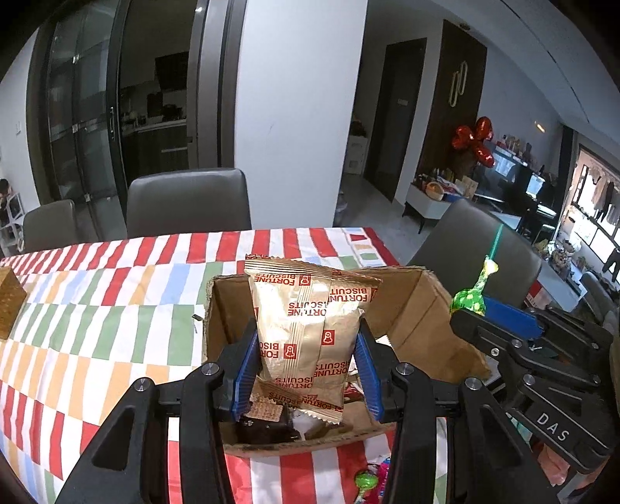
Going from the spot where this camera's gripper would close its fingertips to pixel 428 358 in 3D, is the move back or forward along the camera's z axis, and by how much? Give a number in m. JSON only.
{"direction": "forward", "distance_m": 0.110}

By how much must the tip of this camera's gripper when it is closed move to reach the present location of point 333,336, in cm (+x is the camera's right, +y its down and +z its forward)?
(1.2, -0.3, -3.1)

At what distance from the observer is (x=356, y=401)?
0.26 meters

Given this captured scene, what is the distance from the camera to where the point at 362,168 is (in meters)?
3.31

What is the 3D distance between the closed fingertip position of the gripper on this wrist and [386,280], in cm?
14.7

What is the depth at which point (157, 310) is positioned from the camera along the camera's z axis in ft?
1.11

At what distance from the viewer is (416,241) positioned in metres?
2.07

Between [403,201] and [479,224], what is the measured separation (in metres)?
2.03

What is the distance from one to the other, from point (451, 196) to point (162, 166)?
350.7 centimetres

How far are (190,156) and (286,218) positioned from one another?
0.75 metres

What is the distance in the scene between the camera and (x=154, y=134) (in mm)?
2335

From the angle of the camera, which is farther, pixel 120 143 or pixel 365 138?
pixel 365 138

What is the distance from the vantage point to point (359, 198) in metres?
2.65

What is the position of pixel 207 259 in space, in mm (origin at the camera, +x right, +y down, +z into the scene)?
(-200, -8, 450)

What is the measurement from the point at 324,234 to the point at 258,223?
0.91 m

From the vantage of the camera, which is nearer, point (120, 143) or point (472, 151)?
point (120, 143)

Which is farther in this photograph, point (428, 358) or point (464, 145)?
point (464, 145)

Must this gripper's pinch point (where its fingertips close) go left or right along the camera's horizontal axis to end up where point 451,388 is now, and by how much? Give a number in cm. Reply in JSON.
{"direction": "right", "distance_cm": 5.2}

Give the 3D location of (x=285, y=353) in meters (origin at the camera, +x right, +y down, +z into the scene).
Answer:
(-0.009, 0.039, 0.098)

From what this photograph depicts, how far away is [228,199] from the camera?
605 millimetres

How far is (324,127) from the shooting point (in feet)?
3.60

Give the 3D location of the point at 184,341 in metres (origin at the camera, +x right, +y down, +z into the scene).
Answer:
(-0.181, 0.114, 0.305)

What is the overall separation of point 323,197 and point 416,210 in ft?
4.80

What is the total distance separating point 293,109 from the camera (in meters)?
1.01

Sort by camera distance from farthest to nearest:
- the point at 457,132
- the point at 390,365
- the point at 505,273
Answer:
the point at 457,132 → the point at 505,273 → the point at 390,365

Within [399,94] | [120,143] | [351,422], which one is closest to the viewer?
[351,422]

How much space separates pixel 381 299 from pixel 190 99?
148.0 cm
